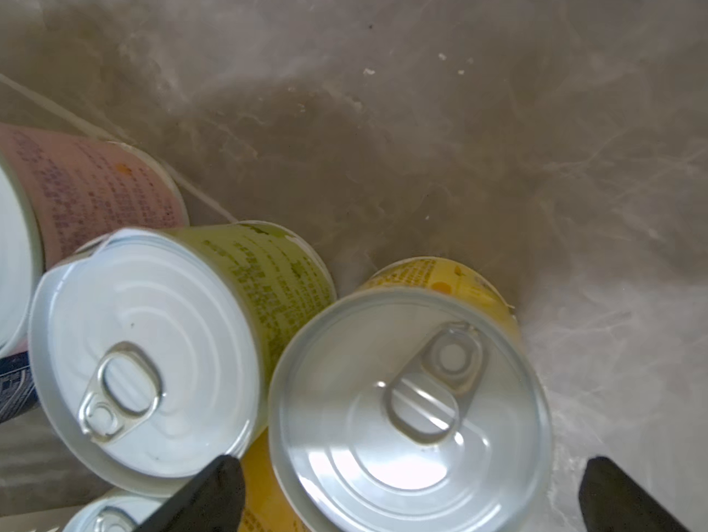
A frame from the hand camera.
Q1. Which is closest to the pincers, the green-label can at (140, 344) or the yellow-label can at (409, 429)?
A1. The yellow-label can

